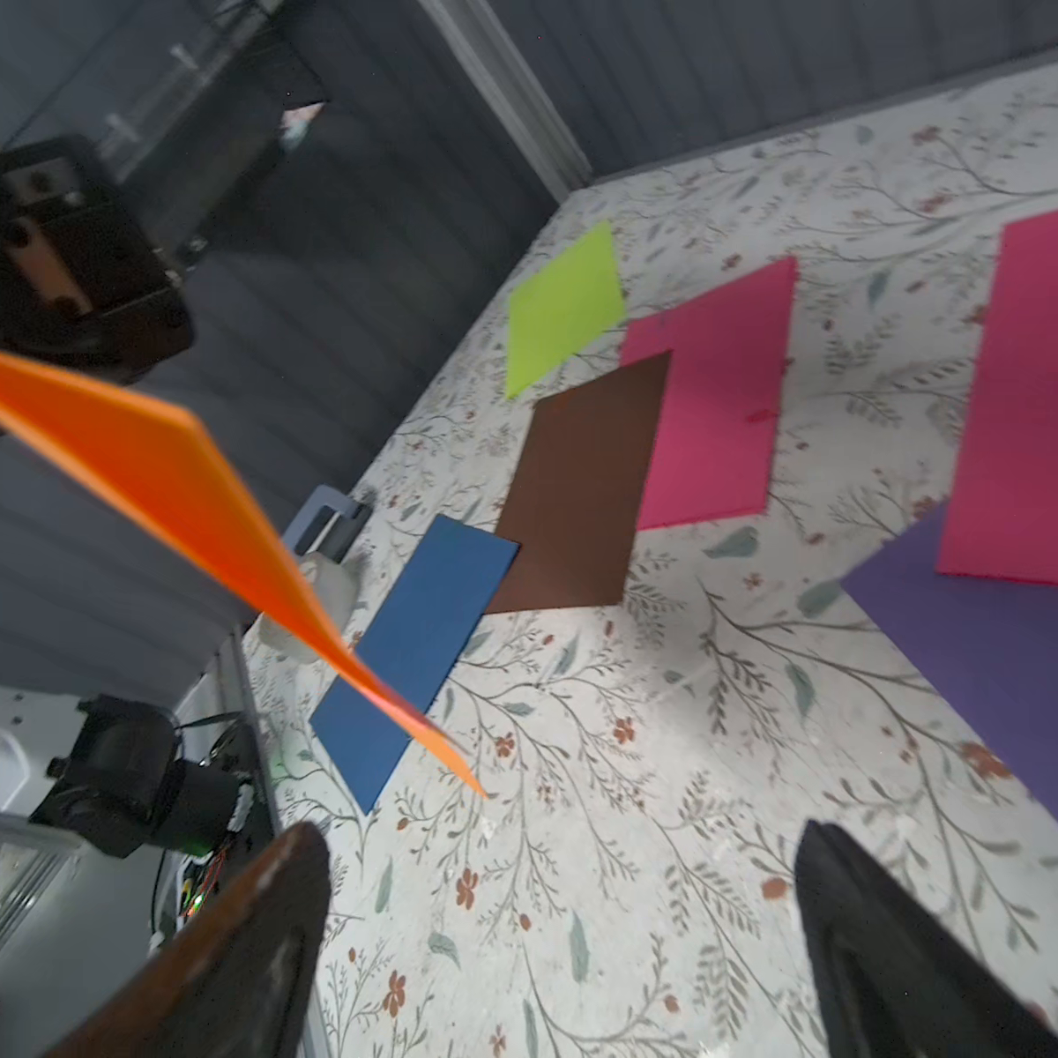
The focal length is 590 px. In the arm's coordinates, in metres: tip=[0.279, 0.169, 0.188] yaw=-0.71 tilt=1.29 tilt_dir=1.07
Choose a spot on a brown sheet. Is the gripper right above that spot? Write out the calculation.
Brown sheet: at (574, 497)
Going straight down, the gripper lands at: (883, 1002)
Offset right in the picture ~ -0.124 m
Offset up in the picture ~ 0.296 m
Picture right, in the arm's axes = (cos(yaw), sin(yaw)) = (cos(-0.71), sin(-0.71)) = (0.758, -0.652)
Picture up, in the arm's axes = (-sin(yaw), cos(yaw)) = (0.652, 0.758)
Move = offset right * picture right + offset up * picture up = -0.124 * (0.758, -0.652) + 0.296 * (0.652, 0.758) = (0.099, 0.305) m
Target = tip + move = (0.279, 0.169) + (0.099, 0.305) = (0.378, 0.474) m
Length of the move = sqrt(0.099**2 + 0.305**2) = 0.321 m
Lined up (within 0.02 m)? 0.321 >= 0.02, so no
